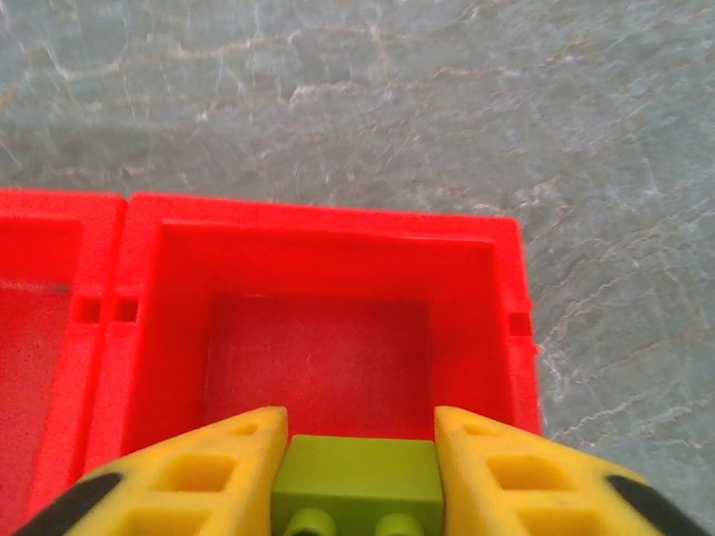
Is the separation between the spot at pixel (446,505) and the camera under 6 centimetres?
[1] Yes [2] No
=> 2
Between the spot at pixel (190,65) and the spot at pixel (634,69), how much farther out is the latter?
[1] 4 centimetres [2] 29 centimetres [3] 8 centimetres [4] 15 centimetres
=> 1
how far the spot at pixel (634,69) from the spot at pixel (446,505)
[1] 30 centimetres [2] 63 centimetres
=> 1
